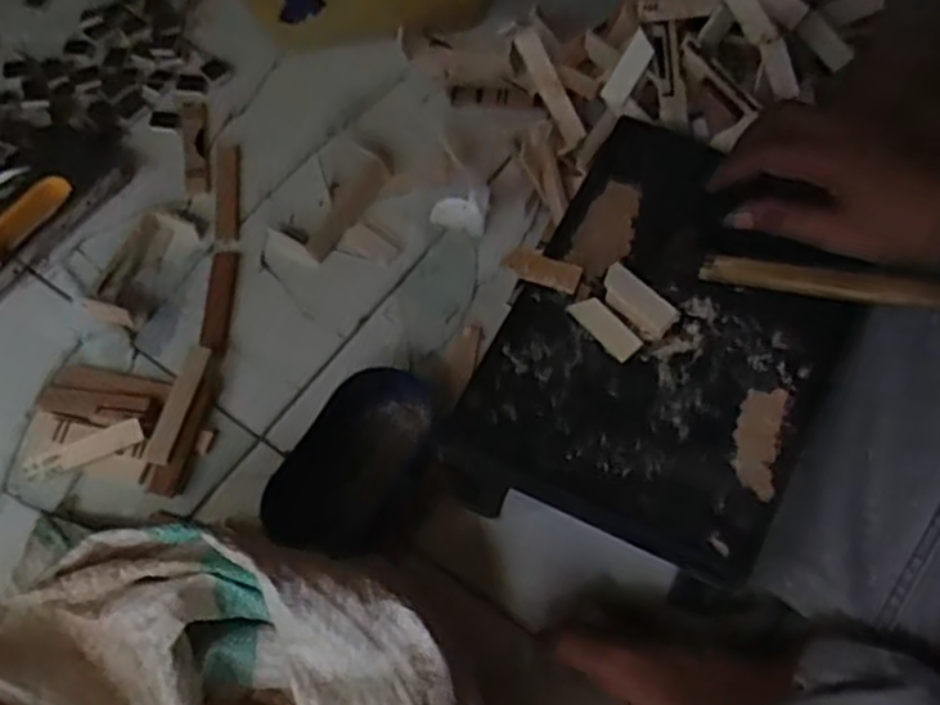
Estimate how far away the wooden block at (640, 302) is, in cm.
55.4
